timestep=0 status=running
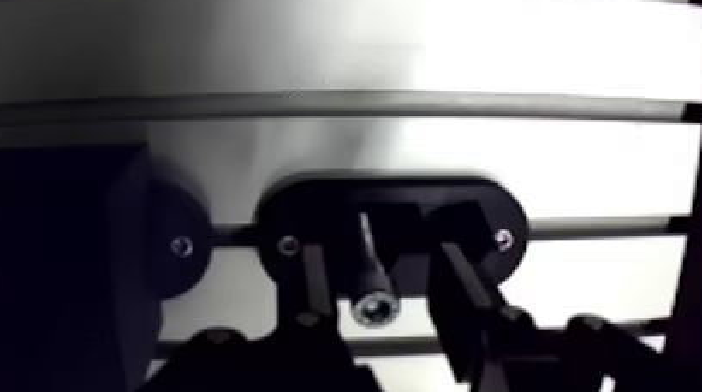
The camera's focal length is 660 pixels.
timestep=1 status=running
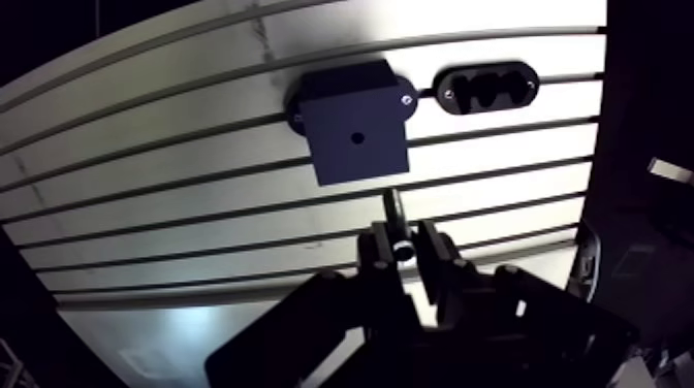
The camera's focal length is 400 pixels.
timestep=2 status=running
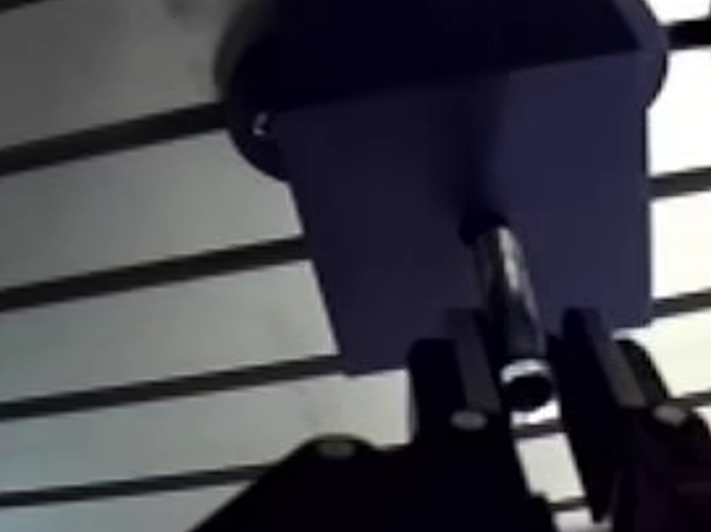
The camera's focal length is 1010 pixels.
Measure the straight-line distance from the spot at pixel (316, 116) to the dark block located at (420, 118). 0.020 meters
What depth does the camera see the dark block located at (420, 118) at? 0.195 meters
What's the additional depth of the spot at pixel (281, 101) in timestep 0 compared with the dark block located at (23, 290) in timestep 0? 0.071 meters
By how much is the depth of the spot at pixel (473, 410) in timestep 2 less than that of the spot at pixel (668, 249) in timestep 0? 0.130 meters
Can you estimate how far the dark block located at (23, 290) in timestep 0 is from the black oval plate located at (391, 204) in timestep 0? 0.130 meters
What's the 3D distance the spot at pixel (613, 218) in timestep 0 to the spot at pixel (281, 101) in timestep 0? 0.151 meters
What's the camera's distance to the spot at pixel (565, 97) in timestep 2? 0.193 meters
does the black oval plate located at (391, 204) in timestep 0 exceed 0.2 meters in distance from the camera yes
